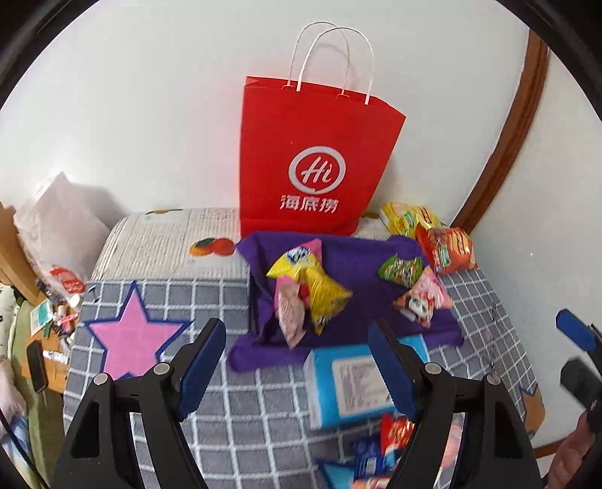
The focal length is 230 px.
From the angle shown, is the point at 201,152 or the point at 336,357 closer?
the point at 336,357

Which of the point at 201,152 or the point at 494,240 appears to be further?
the point at 494,240

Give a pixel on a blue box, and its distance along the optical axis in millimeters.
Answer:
(349,387), 215 millimeters

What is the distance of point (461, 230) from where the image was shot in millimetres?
461

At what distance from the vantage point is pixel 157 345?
0.844 feet

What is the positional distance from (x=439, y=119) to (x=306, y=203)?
14.92 inches

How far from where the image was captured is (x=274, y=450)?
0.200 m

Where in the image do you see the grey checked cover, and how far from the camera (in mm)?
(169,296), 306 mm

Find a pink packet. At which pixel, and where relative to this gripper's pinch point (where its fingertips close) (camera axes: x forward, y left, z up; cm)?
(423, 298), offset (20.7, -20.6, -2.6)

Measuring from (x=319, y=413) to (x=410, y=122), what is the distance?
0.531 meters

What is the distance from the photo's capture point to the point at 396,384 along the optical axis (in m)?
0.075

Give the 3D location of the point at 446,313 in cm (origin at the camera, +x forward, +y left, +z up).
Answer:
(33.2, -25.5, -8.8)

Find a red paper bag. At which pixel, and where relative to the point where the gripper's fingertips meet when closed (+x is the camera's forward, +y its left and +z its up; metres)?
(312,161), offset (0.176, -0.021, 0.177)

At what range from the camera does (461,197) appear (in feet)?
1.910

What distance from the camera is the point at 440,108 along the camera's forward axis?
35.2 centimetres

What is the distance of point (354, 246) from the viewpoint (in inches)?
16.28

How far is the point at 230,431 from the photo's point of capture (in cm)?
20.7

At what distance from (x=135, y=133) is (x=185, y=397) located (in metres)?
0.450

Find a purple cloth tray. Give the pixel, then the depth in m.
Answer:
(361, 252), 0.417 m

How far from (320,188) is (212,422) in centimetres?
35.9

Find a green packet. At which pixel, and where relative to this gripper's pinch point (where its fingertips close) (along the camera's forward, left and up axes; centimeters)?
(400, 269), offset (24.9, -18.1, 2.2)

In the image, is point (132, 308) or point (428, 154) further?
point (428, 154)

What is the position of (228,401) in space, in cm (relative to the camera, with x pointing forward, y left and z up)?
(23.2, 8.3, -16.8)
